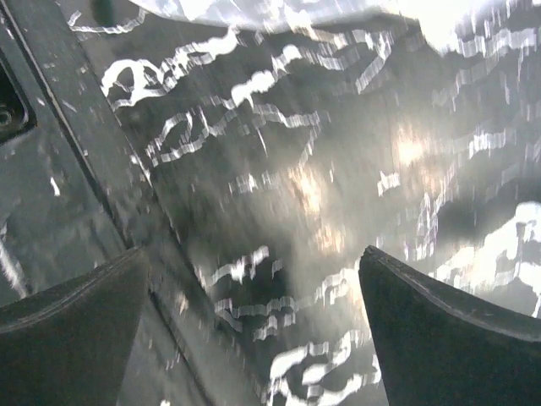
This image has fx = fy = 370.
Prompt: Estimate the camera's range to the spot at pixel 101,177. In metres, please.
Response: 0.223 metres.

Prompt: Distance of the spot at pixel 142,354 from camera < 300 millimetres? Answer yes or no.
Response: Yes.

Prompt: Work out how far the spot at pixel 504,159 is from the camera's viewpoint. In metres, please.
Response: 0.241 metres.

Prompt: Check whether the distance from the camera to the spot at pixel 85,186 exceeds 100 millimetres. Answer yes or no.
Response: Yes.

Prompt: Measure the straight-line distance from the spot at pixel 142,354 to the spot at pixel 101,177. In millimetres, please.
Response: 112 millimetres.

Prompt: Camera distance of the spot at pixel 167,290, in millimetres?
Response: 223 millimetres.

